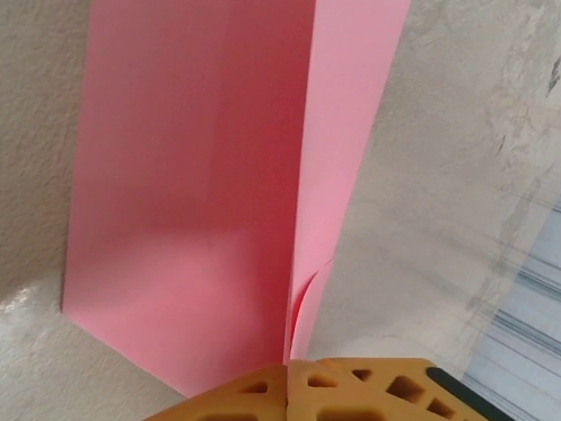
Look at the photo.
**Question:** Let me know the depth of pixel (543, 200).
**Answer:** Around 0.492 m

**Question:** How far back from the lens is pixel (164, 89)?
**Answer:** Around 0.079 m

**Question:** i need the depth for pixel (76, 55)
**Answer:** Around 0.075 m

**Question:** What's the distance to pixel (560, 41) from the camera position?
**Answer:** Around 0.279 m

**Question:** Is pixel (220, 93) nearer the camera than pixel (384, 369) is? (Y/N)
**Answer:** Y

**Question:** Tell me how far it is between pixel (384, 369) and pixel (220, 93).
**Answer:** Around 0.112 m

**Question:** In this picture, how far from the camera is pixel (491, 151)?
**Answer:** Around 0.270 m

